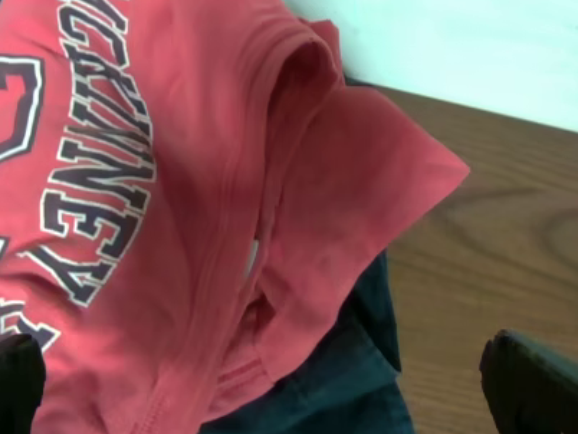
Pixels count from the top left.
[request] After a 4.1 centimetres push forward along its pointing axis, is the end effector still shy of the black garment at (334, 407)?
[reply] Yes.
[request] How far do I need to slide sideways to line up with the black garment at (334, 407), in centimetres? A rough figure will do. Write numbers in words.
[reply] Three centimetres right.
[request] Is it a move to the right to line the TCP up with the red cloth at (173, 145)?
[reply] No.
